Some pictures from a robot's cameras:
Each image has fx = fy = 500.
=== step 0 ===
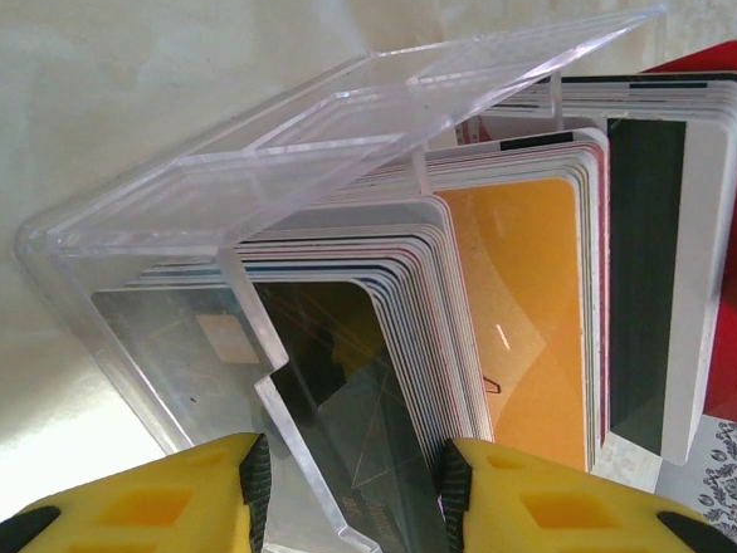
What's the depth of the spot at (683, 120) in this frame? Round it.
It's about 9 cm away.

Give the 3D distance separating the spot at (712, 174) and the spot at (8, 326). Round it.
Approximately 13 cm.

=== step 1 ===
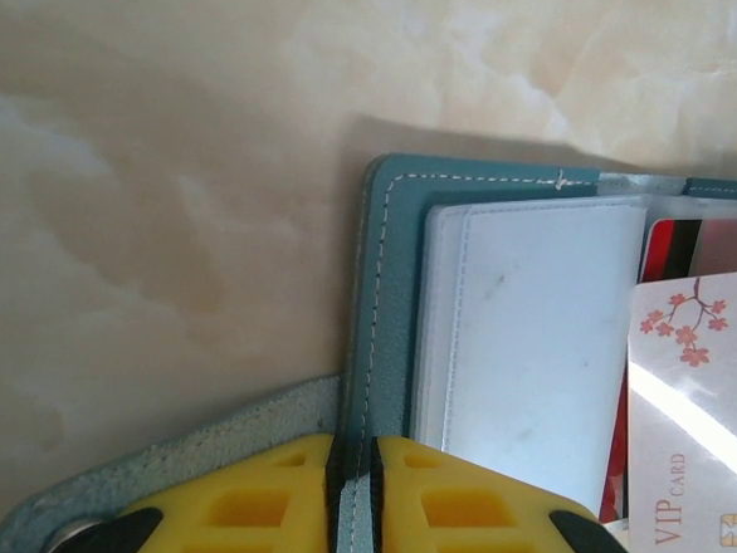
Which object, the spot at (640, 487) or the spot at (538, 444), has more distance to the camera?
The spot at (640, 487) sits farther back.

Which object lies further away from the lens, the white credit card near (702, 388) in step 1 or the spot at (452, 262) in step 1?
The white credit card near (702, 388) in step 1 is the farther one.

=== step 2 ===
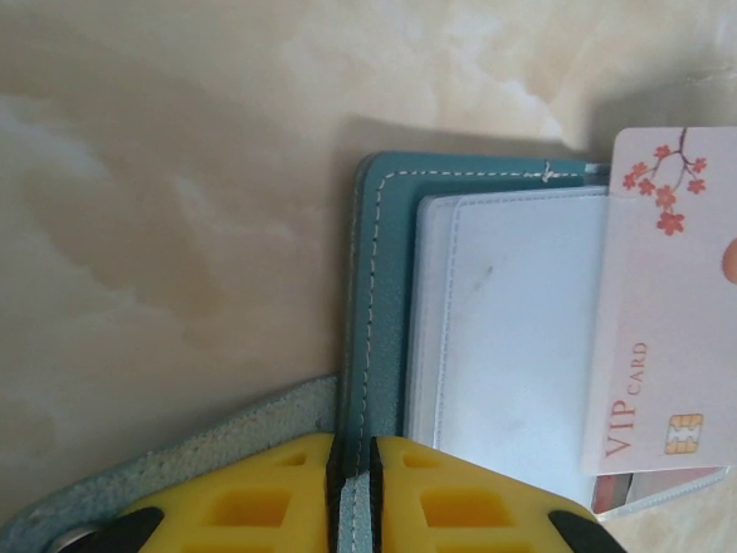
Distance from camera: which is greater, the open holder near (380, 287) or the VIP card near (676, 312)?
The VIP card, it's more distant.

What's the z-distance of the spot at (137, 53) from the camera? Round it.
The camera is 6 cm from the spot at (137, 53).

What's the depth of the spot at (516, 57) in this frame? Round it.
The camera is 10 cm from the spot at (516, 57).

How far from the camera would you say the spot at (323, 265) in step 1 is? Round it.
Close to 9 cm.

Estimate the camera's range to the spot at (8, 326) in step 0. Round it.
The depth is 9 cm.

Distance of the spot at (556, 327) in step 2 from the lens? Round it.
I'd say 11 cm.

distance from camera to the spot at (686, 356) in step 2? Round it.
That's 12 cm.

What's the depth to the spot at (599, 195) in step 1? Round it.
11 cm, roughly.

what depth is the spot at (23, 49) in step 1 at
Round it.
I'd say 6 cm.

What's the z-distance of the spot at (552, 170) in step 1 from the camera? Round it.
The spot at (552, 170) in step 1 sits about 10 cm away.

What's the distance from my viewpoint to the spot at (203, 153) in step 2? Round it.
Its depth is about 7 cm.

